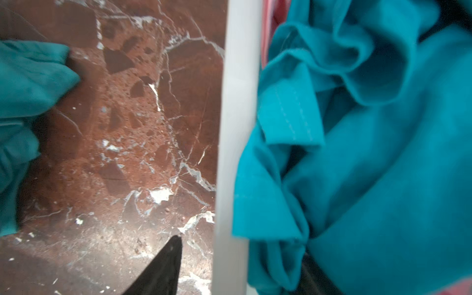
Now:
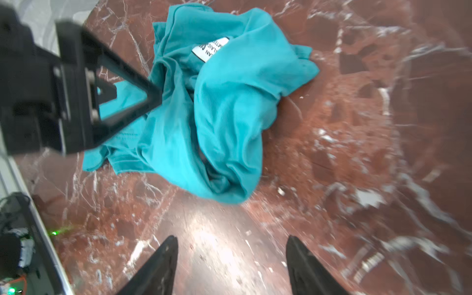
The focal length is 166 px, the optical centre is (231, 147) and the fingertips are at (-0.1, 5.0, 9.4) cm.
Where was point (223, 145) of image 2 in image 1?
out of view
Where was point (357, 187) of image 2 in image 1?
[150, 189]
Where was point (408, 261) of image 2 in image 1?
[197, 234]
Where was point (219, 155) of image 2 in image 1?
out of view
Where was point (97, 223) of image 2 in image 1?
out of view
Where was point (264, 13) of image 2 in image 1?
out of view
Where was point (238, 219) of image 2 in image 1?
[38, 272]
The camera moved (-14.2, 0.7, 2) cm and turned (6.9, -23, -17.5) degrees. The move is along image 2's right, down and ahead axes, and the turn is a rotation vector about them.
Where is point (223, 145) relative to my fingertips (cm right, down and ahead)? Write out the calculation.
In image 1: out of view, so can't triangulate
Depth by eye ≈ 14.4 cm
Right of the camera = (x - centre x) * depth / focal length = (223 - 231) * 14.4 / 166 = -0.7 cm
Down from the camera = (y - centre y) * depth / focal length = (145 - 147) * 14.4 / 166 = -0.2 cm
From the fingertips = (right, down, depth) - fingertips = (-0.7, -0.2, 14.4) - (-0.1, 5.0, 9.4) = (-0.6, -5.2, 5.0) cm
If I closed now, would that point be between the fingertips? no
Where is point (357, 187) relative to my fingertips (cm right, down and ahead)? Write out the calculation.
In image 1: (150, 189)
Lens distortion: small
Without the rotation = (150, 189) rotated by (-6.9, 23, 17.5) degrees = (210, 190)
Disparity in x = 210 - 357 = -147 px
Pixels from centre = 210 - 231 = -21 px
Depth = (focal length * move right - pixels from centre * move ahead) / disparity = (166 * (-14.2) - (-21) * 2) / (-147) = (-2357.2 - (-42)) / (-147) = -2315.2 / (-147) = 15.7 cm
Right of the camera ≈ 12.0 cm
Down from the camera ≈ 3.6 cm
From the fingertips = (right, down, depth) - fingertips = (12.0, 3.6, 15.7) - (-0.1, 5.0, 9.4) = (12.1, -1.4, 6.3) cm
If I closed now, would that point be between the fingertips? no
